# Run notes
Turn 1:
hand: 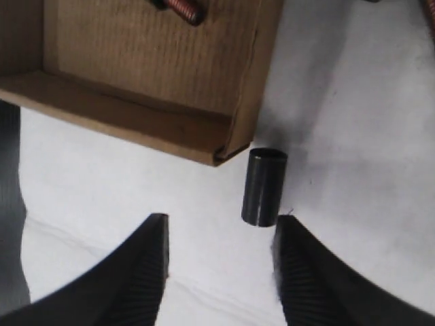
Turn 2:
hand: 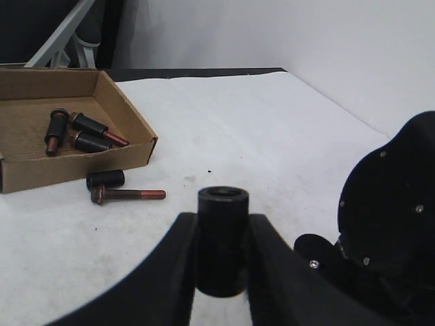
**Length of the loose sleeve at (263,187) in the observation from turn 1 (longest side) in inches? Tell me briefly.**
1.5 in, roughly.

